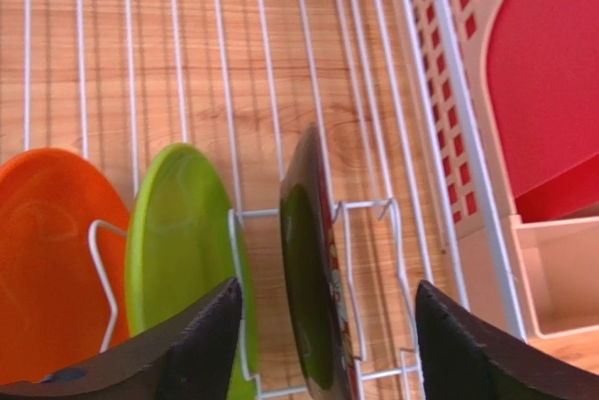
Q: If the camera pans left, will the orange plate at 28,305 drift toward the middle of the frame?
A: yes
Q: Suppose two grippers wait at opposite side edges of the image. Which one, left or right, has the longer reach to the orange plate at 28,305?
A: right
